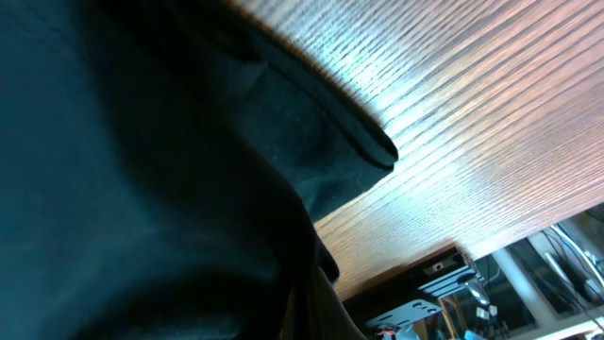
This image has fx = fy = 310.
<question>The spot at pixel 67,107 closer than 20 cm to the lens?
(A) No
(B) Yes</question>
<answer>(B)</answer>
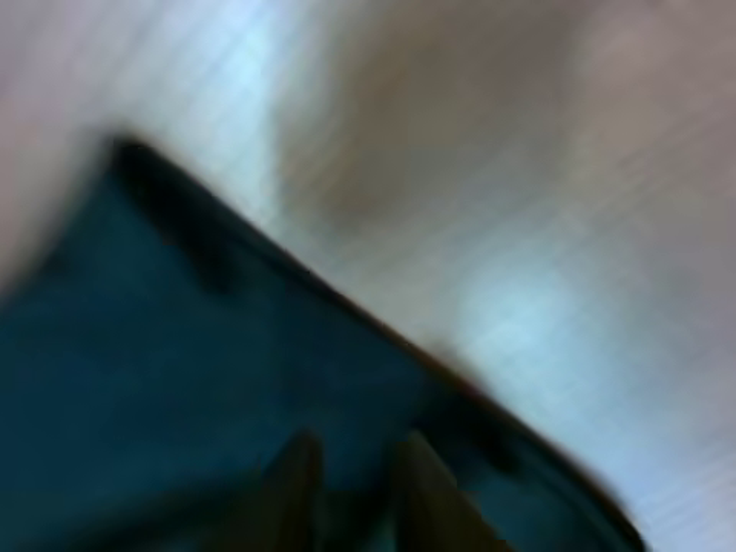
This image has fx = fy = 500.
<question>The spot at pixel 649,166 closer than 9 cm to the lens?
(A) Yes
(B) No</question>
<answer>(B)</answer>
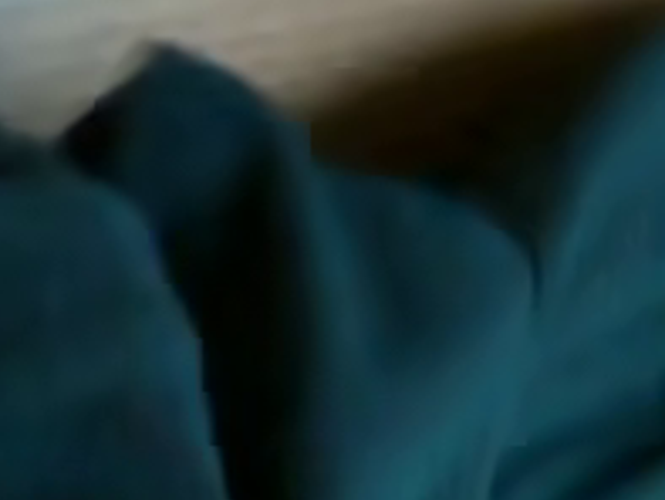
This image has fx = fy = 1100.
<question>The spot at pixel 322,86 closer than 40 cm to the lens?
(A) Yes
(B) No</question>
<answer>(A)</answer>
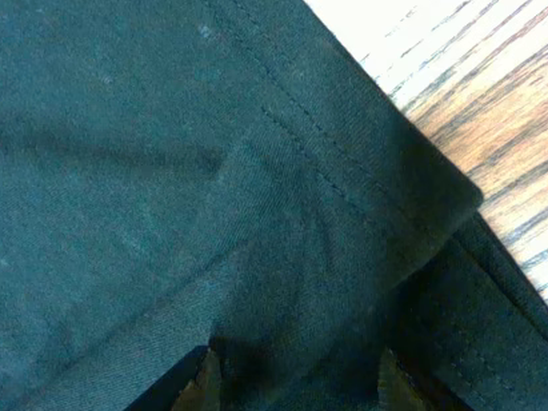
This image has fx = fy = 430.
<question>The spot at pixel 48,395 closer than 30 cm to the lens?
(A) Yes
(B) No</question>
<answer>(A)</answer>
